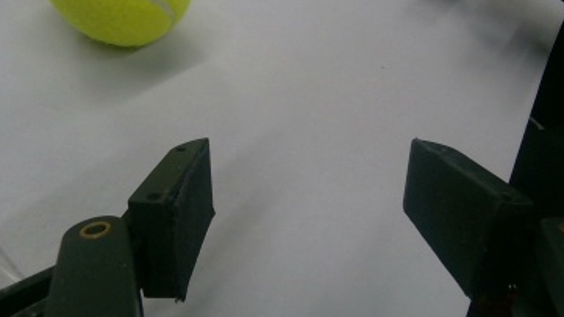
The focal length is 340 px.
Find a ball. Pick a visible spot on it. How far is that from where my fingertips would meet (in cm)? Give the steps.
Where the fingertips would meet: at (305, 165), depth ≈ 11.2 cm
Ball: at (119, 2), depth ≈ 13.5 cm
Forward = object depth - fingertip depth = 13.5 - 11.2 = 2.3 cm
Right of the fingertips ≈ -7.2 cm
Down from the fingertips ≈ -6.5 cm
Distance = sqrt(forward^2 + right^2 + down^2) = sqrt(2.3^2 + (-7.2)^2 + (-6.5)^2) = 10.0 cm
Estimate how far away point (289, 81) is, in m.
0.203
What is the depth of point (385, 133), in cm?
20.9
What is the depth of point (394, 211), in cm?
18.3
